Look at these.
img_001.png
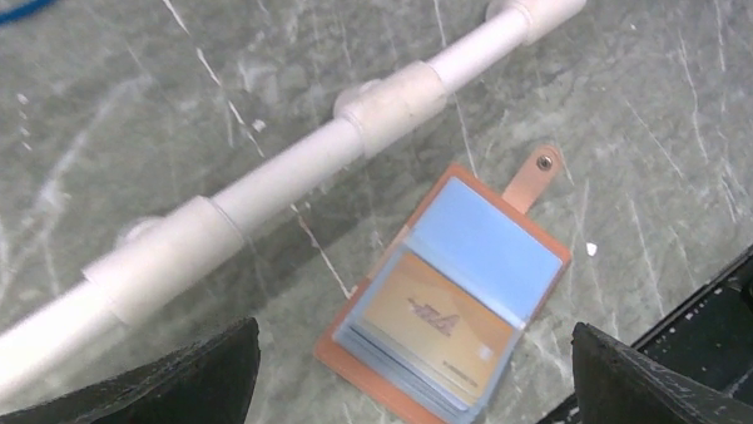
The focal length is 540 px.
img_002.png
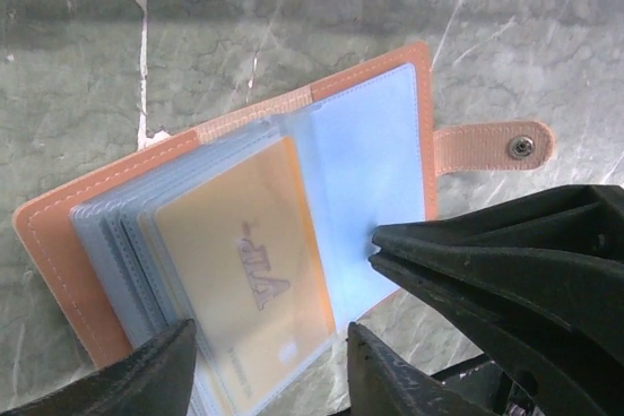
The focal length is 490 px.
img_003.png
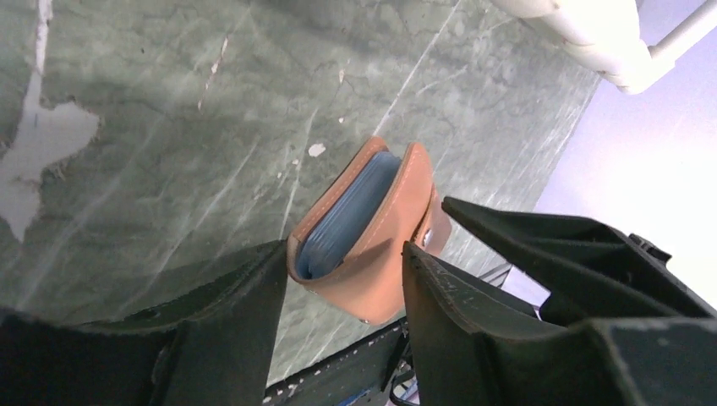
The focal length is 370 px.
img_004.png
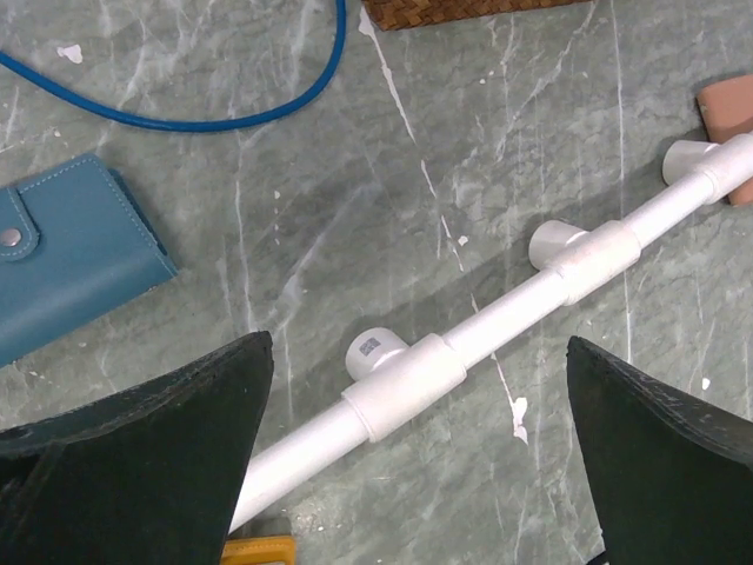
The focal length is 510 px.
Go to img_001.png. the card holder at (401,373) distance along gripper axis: 69 mm
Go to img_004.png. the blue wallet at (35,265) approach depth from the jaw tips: 83 mm
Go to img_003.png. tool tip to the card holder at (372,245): 12 mm
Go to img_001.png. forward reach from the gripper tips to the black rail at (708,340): 136 mm
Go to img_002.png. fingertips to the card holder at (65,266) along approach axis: 7 mm
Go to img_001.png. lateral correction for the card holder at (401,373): Left by 14 mm
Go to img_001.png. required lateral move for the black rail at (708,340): Right
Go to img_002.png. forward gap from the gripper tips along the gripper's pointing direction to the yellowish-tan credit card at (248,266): 21 mm
